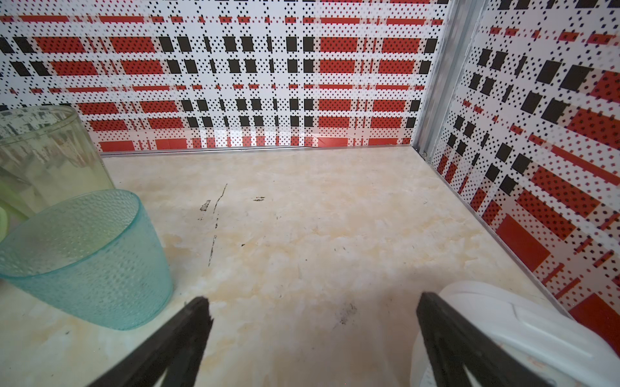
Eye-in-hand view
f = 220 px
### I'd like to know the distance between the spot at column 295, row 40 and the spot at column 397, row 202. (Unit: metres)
~0.320m

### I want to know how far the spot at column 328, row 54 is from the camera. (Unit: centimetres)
Roughly 40.7cm from the viewpoint.

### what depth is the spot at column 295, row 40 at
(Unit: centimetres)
It's 39.3cm away.

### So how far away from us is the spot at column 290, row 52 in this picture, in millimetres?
The camera is 404mm from the spot at column 290, row 52.

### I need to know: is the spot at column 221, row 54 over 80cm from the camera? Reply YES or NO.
NO.

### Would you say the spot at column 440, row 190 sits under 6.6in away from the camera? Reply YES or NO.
NO.

